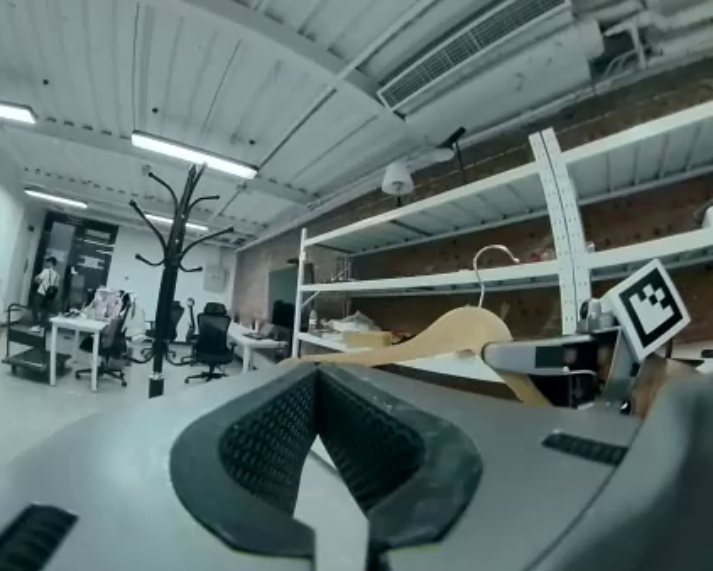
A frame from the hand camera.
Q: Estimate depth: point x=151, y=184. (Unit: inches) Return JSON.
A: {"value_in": 120.9}
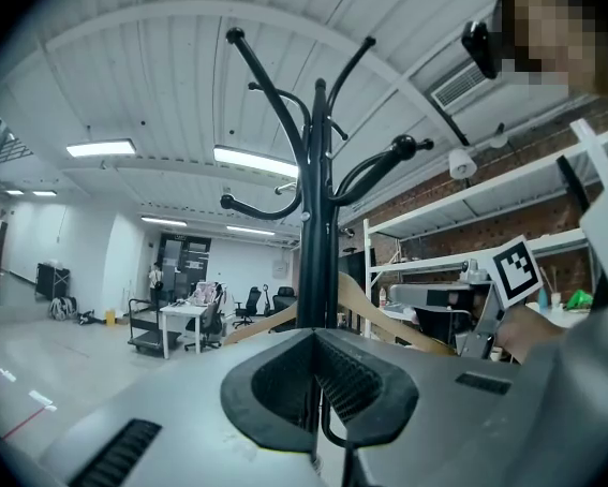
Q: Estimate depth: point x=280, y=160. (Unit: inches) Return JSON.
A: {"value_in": 65.6}
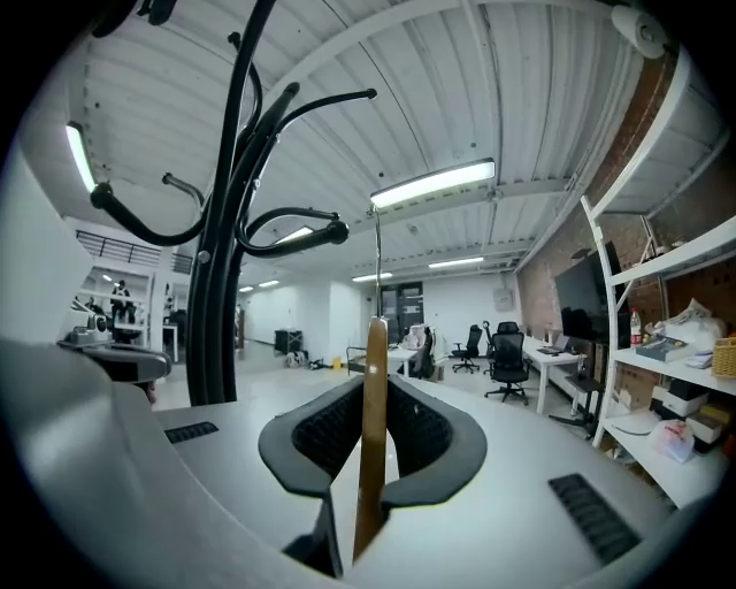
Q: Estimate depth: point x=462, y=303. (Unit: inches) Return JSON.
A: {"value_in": 190.9}
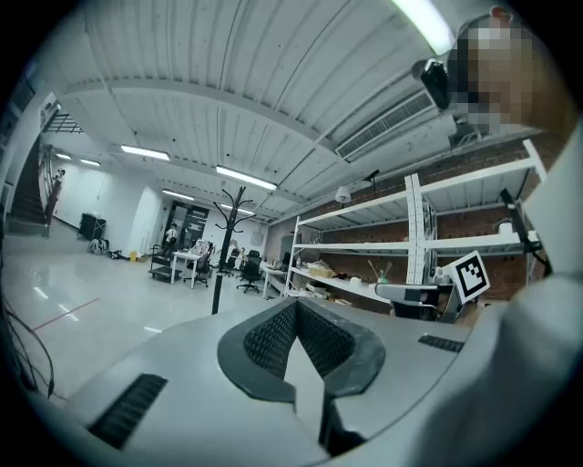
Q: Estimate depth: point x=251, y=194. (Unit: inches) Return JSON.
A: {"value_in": 170.0}
